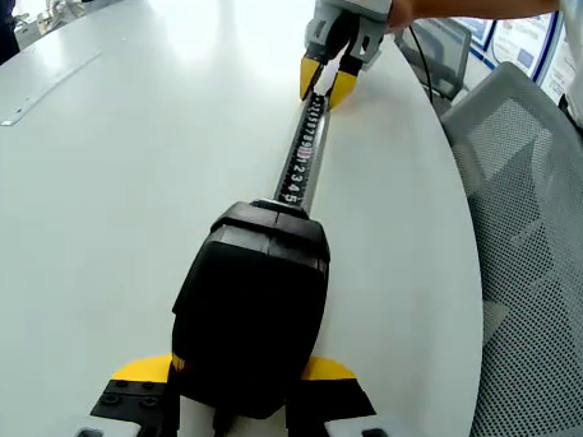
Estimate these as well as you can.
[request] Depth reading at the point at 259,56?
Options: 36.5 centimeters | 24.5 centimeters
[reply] 36.5 centimeters
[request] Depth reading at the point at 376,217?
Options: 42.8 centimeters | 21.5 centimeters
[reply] 21.5 centimeters
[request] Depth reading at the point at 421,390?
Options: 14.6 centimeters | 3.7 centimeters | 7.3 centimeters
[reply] 14.6 centimeters
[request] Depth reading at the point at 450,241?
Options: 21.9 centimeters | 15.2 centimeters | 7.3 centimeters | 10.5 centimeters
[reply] 21.9 centimeters
